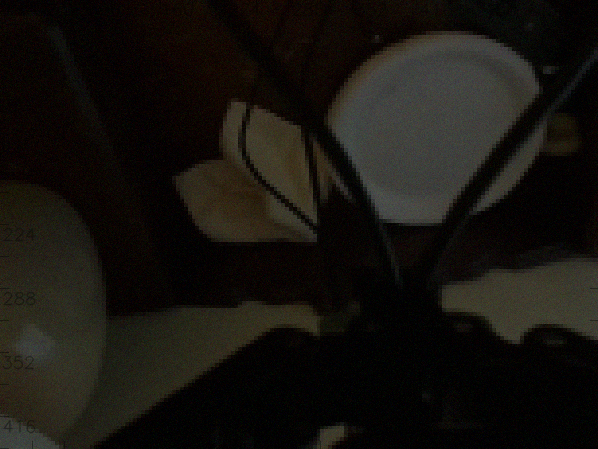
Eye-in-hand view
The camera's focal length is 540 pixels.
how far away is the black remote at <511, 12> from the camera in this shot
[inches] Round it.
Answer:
24
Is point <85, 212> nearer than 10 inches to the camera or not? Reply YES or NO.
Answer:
NO
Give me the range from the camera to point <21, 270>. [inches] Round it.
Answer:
19
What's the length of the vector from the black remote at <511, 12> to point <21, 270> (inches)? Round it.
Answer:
22
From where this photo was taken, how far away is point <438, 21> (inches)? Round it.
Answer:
24
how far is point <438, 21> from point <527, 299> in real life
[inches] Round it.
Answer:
14
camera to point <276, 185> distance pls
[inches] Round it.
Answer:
27
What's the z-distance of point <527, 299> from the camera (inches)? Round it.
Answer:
27
